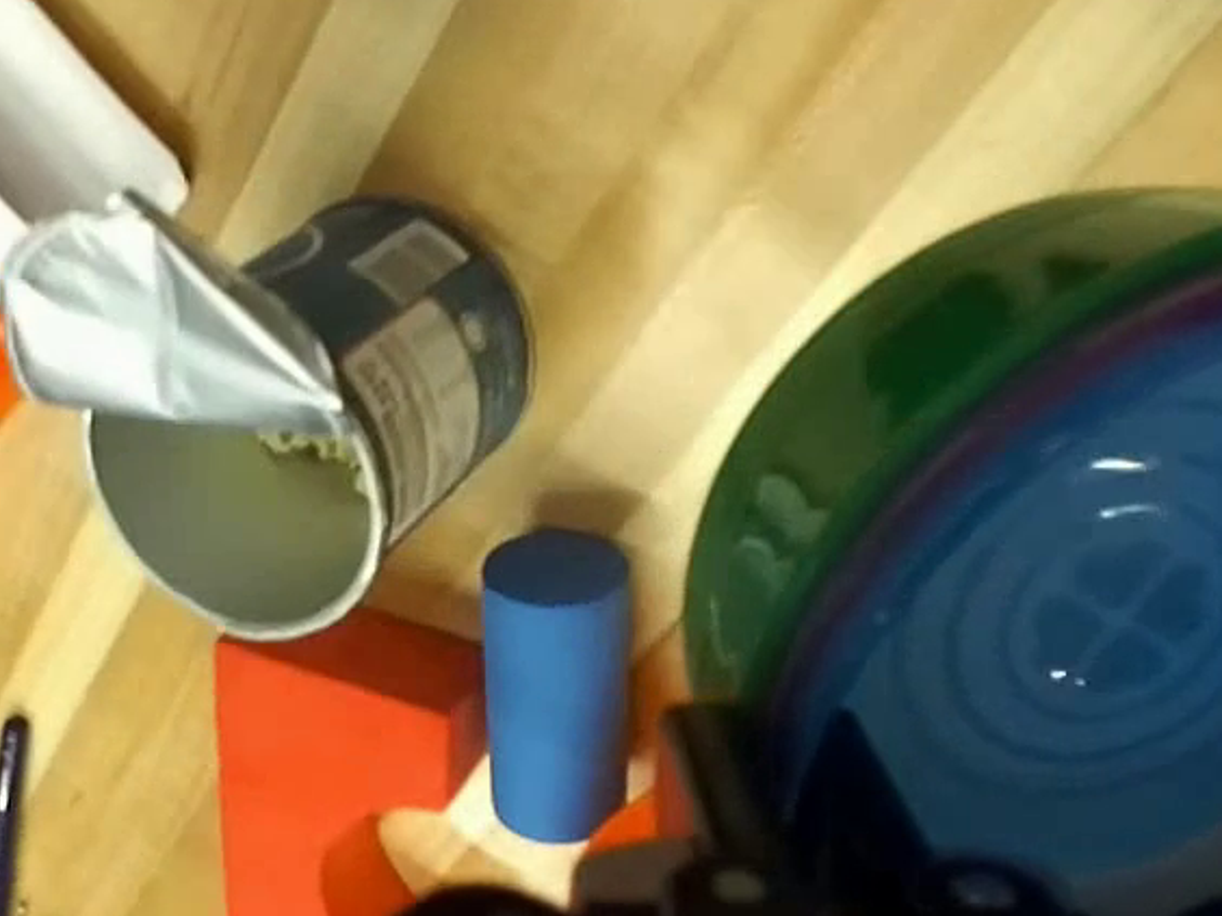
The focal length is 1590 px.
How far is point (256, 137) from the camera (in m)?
0.406
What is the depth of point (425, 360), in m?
0.356
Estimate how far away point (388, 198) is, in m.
0.395
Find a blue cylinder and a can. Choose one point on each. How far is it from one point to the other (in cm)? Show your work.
Blue cylinder: pixel (557, 570), depth ≈ 40.6 cm
Can: pixel (258, 516), depth ≈ 38.2 cm
Gap across the image ≈ 7.4 cm
Depth gap = 40.6 - 38.2 = 2.4 cm
Distance = √(gap across the image² + depth gap²) = √(7.4² + 2.4²) = 7.8 cm
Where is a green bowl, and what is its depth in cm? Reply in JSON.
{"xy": [1019, 282], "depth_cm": 16.0}
